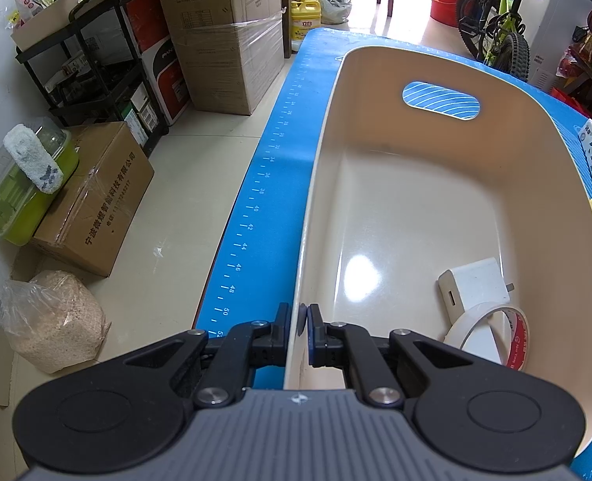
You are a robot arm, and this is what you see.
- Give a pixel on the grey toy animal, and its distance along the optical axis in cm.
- I'd need a view that shows the grey toy animal, and this one doesn't.
- Which of the two, the blue mat seen at <276, 141> or the spot at pixel <416, 377>, is further from the camera? Tell me briefly.
- Probably the blue mat seen at <276, 141>.
- Locate the black rack and estimate the distance from the camera (cm).
- <100, 74>, 59 centimeters
- Which is closer: the spot at pixel <384, 4>, the spot at pixel <126, 244>? Tell me briefly.
- The spot at pixel <126, 244> is closest.
